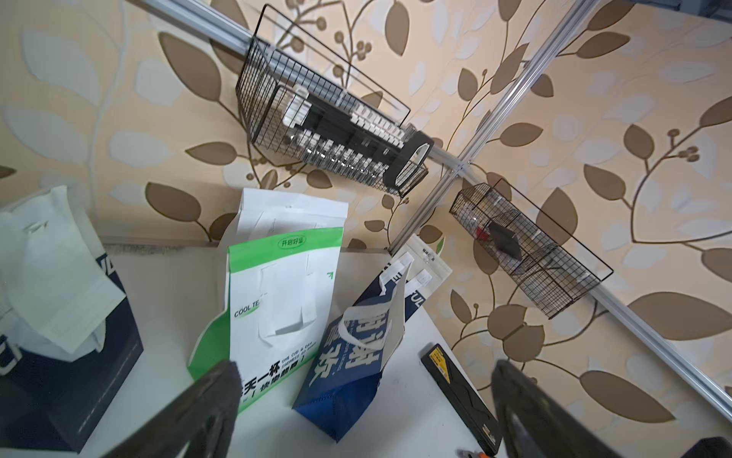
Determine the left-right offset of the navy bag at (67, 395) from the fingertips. 303 millimetres to the left
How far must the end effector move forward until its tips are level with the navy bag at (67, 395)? 98 millimetres
